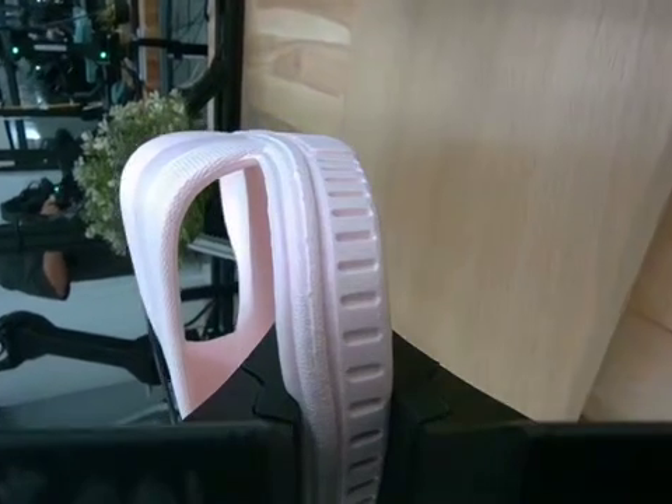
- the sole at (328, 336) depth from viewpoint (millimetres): 75
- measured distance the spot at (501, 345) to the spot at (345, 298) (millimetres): 161
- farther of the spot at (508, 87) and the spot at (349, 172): spot at (508, 87)
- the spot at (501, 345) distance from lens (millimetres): 216
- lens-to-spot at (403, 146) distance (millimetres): 256
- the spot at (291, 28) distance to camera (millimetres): 463
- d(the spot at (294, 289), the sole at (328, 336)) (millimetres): 10
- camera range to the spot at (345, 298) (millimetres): 77
